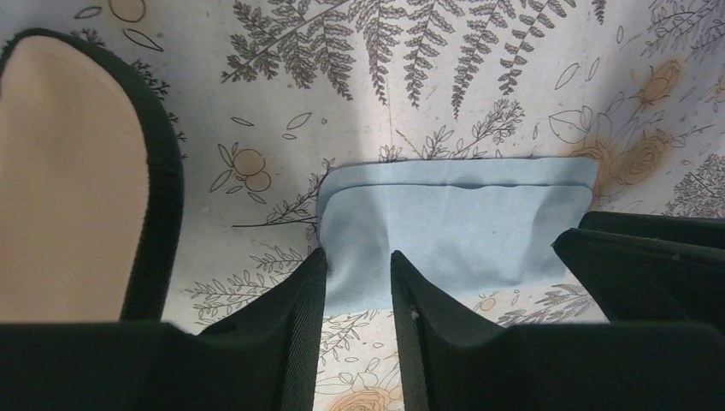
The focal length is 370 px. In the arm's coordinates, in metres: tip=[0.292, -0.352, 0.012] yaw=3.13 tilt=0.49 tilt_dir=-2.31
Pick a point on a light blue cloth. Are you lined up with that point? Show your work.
Light blue cloth: at (474, 235)
Going straight down, the gripper lands at: (355, 249)
Offset right in the picture: about 0.059 m
Offset up in the picture: about -0.005 m, after correcting for the viewing angle (in raw pixels, the point is above the landing spot)
Picture right, in the arm's axes = (cos(yaw), sin(yaw)) = (cos(3.13), sin(3.13)) = (-1.000, 0.012)
Picture up, in the arm's axes = (-sin(yaw), cos(yaw)) = (-0.012, -1.000)
Move = offset right * picture right + offset up * picture up = 0.059 * (-1.000, 0.012) + (-0.005) * (-0.012, -1.000) = (-0.059, 0.006) m
New position = tip + move = (0.292, -0.352) + (-0.059, 0.006) = (0.233, -0.346) m
Distance to move = sqrt((-0.059)^2 + 0.006^2) = 0.059 m
Lined up (within 0.02 m)? 0.059 >= 0.02, so no
